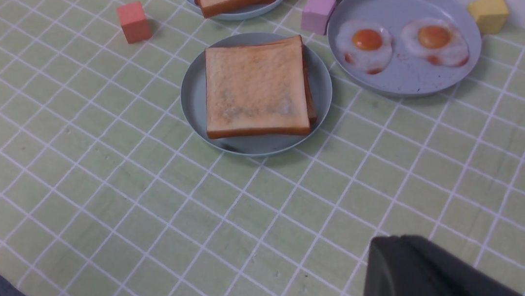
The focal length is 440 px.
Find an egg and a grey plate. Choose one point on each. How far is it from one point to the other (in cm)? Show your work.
Egg: at (433, 40), depth ≈ 58.0 cm
Grey plate: at (389, 4), depth ≈ 62.4 cm
Difference in the image plane ≈ 7.5 cm
Depth difference = 62.4 - 58.0 = 4.4 cm
Distance = sqrt(difference in the image plane^2 + depth difference^2) = sqrt(7.5^2 + 4.4^2) = 8.7 cm
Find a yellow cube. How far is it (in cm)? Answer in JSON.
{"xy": [489, 11], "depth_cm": 56.2}
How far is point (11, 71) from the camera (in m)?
0.635
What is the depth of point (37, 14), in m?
0.686
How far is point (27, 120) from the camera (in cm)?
59.0
